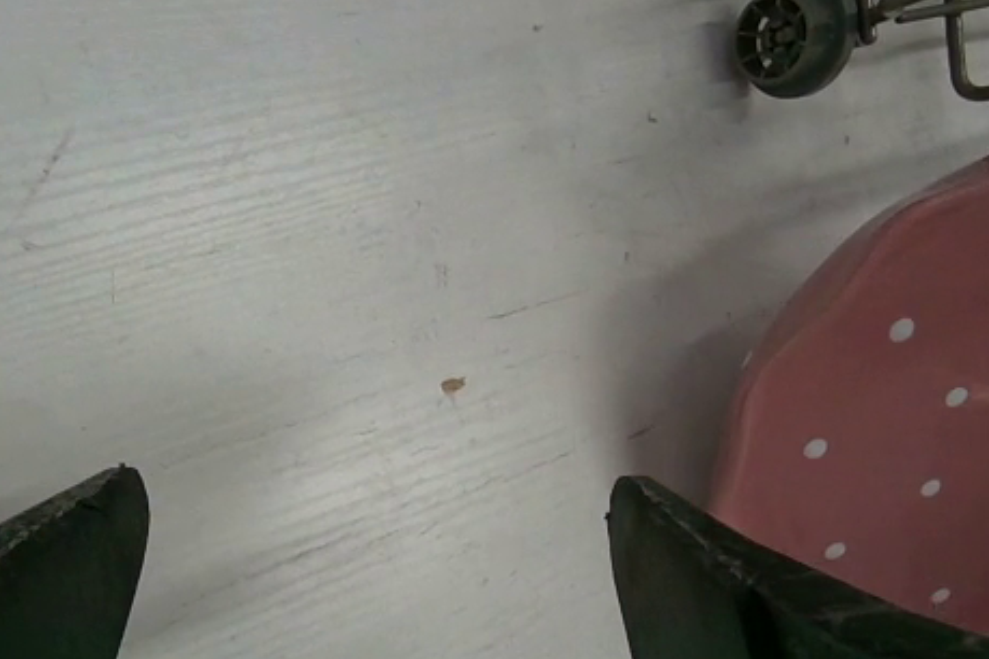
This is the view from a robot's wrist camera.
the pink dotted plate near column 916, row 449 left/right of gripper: Right.
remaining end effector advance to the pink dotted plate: 2 in.
